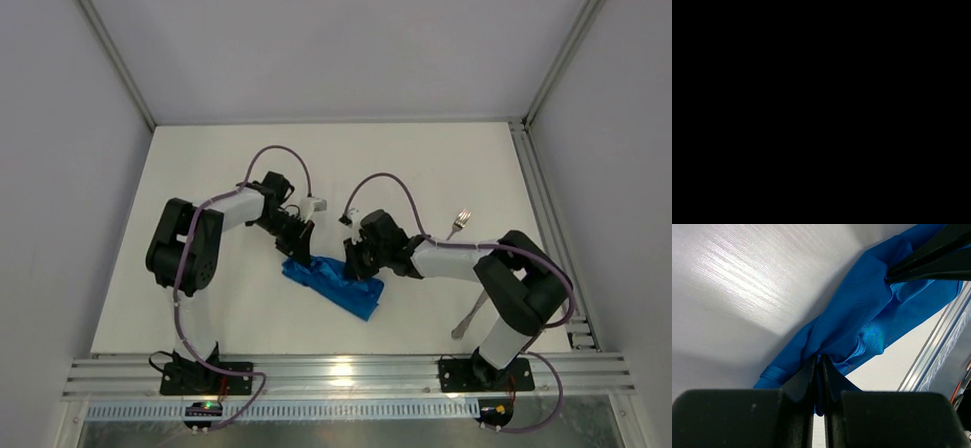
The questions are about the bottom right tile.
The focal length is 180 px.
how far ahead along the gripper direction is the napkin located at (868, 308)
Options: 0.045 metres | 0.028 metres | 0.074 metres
0.028 metres
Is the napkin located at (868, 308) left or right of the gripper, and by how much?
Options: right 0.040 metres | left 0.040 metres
right 0.040 metres
